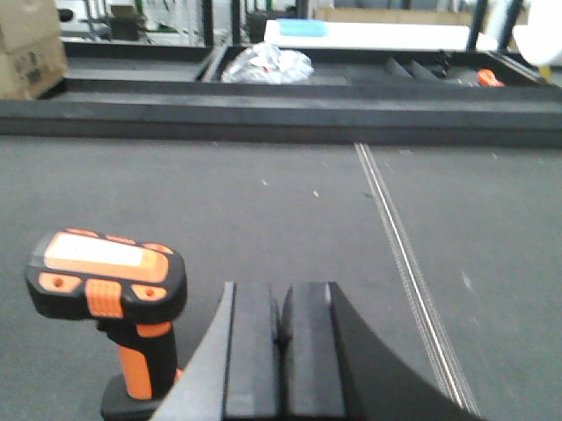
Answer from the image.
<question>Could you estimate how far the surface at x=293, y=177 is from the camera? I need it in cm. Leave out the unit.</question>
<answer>78.4</answer>
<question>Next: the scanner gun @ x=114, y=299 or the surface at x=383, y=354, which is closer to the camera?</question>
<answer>surface at x=383, y=354</answer>
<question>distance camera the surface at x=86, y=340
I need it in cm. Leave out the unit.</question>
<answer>47.3</answer>
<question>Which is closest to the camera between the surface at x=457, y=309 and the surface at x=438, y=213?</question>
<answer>surface at x=457, y=309</answer>
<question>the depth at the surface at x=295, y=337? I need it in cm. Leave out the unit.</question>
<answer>9.7</answer>
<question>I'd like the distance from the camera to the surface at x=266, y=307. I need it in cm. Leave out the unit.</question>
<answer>10.6</answer>
